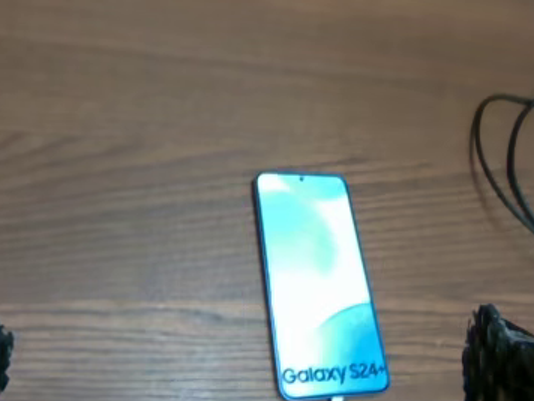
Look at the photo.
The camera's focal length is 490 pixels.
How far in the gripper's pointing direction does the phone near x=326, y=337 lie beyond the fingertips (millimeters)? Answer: 163
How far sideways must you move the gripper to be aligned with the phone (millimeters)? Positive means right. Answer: +54
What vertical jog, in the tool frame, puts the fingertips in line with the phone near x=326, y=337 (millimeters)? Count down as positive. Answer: +165
